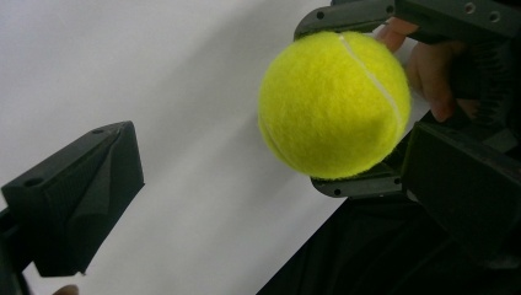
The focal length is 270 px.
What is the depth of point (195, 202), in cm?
19.0
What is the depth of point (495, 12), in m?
0.113
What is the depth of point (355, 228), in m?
0.281
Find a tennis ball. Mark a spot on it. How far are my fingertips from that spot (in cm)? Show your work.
Where the fingertips would meet: at (272, 136), depth ≈ 10.8 cm
Tennis ball: at (336, 95), depth ≈ 10.2 cm
Forward = object depth − fingertip depth = 10.2 − 10.8 = -0.6 cm
Right of the fingertips ≈ 2.4 cm
Down from the fingertips ≈ -1.6 cm
Straight-line distance = √(forward² + right² + down²) = √((-0.6)² + 2.4² + (-1.6)²) = 2.9 cm
